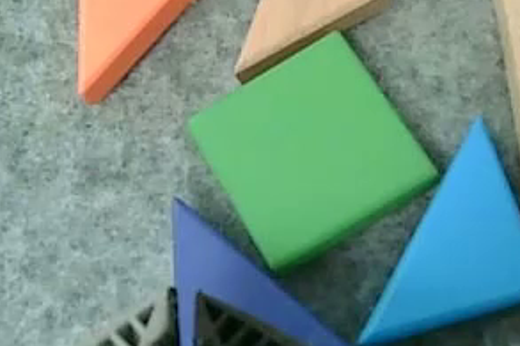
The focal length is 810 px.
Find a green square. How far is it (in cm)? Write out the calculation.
Position in the image: (315, 157)
Edges: (232, 199), (389, 105)
Apparent span = sqrt((389 - 232)**2 + (199 - 105)**2) = 183 px
Actual span ~ 3.4 cm
Depth = focal length * actual span / apparent span = 810 * 3.4 / 183 = 15.0 cm
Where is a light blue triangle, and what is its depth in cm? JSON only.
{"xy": [469, 263], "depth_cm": 13.6}
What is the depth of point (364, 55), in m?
0.165
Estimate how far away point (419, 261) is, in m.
0.138
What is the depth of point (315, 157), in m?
0.149
